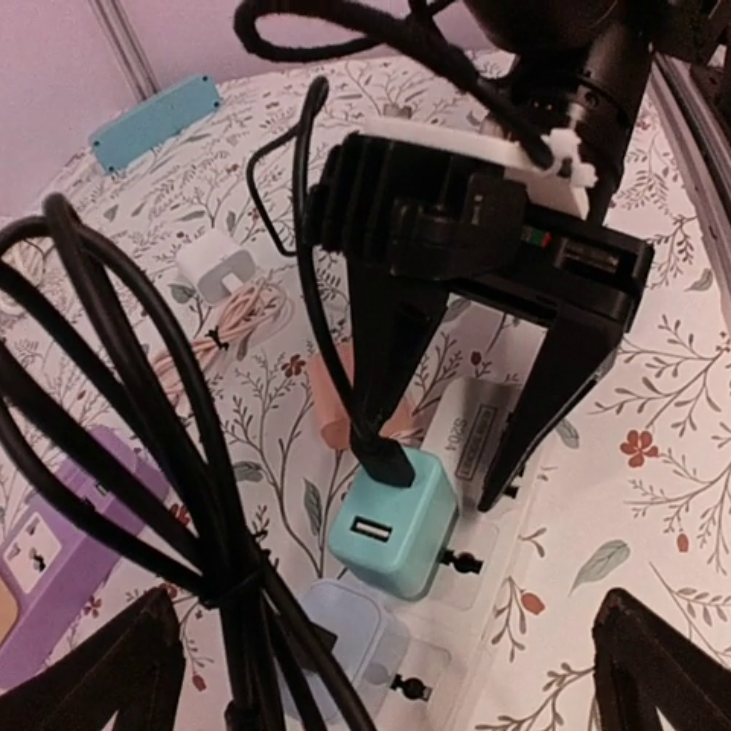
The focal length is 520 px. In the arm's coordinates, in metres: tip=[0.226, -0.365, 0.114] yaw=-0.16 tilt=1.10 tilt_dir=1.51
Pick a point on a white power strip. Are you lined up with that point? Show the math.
White power strip: at (448, 655)
Spot straight below the gripper: (433, 658)
Error right in the image ≈ 0.005 m
Error up in the image ≈ 0.001 m
Image right, in the arm's axes = (cos(yaw), sin(yaw)) = (cos(-0.16), sin(-0.16)) = (0.987, -0.159)
Image up, in the arm's axes = (-sin(yaw), cos(yaw)) = (0.159, 0.987)
Move = error right × image right + error up × image up = 0.005 × (0.987, -0.159) + 0.001 × (0.159, 0.987) = (0.005, 0.000) m
New position = tip + move = (0.226, -0.365) + (0.005, 0.000) = (0.231, -0.365) m
Distance to move = √(0.005² + 0.000²) = 0.005 m
Lined up (within 0.02 m)? 0.005 < 0.02, so yes
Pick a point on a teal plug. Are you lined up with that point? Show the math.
Teal plug: at (392, 532)
Spot straight below the gripper: (433, 658)
Error right in the image ≈ -0.005 m
Error up in the image ≈ 0.033 m
Image right, in the arm's axes = (cos(yaw), sin(yaw)) = (cos(-0.16), sin(-0.16)) = (0.987, -0.159)
Image up, in the arm's axes = (-sin(yaw), cos(yaw)) = (0.159, 0.987)
Move = error right × image right + error up × image up = -0.005 × (0.987, -0.159) + 0.033 × (0.159, 0.987) = (0.000, 0.033) m
New position = tip + move = (0.226, -0.365) + (0.000, 0.033) = (0.226, -0.332) m
Distance to move = √(0.000² + 0.033²) = 0.033 m
Lined up (within 0.02 m)? 0.033 ≥ 0.02, so no
